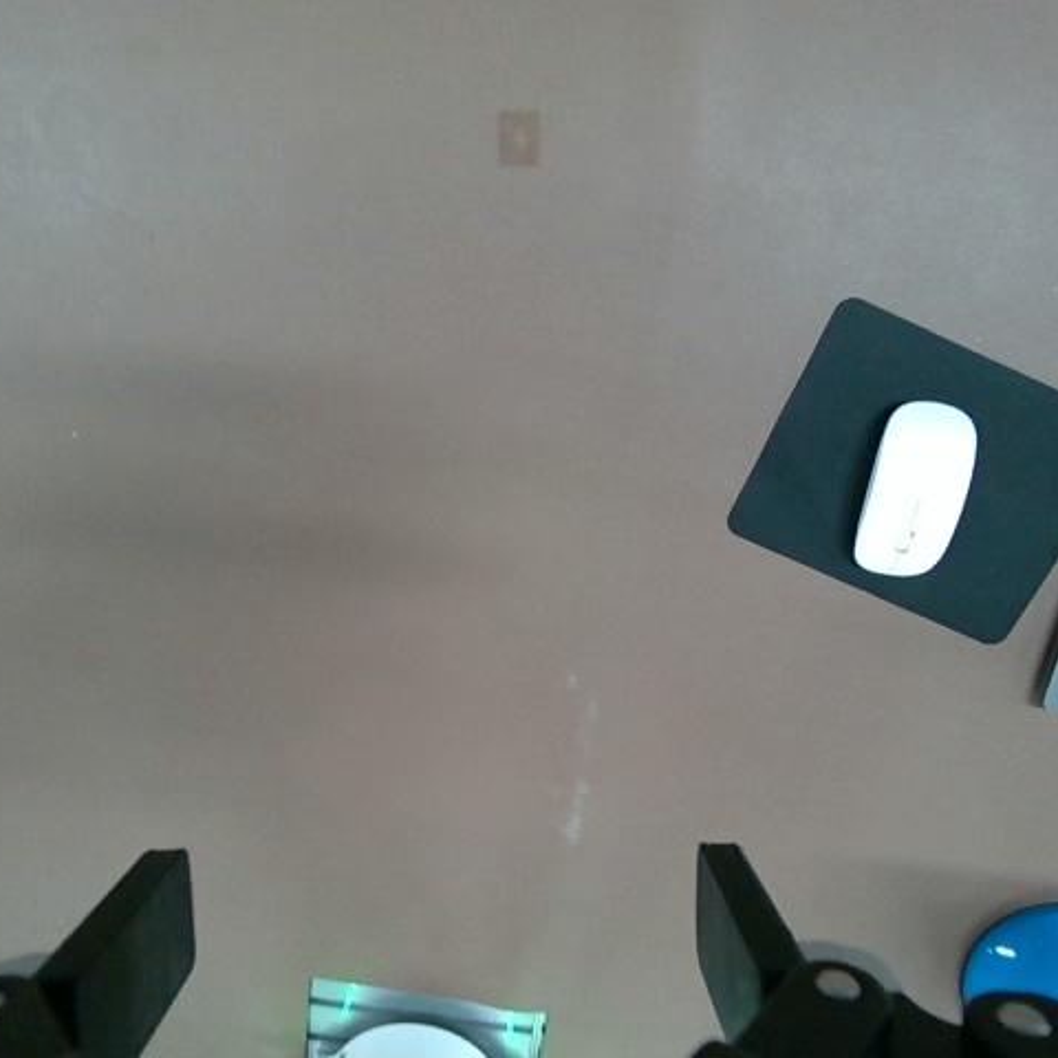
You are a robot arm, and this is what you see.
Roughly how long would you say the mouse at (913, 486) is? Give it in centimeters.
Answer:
11
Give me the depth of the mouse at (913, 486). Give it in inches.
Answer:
21
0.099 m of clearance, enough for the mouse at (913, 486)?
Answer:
yes
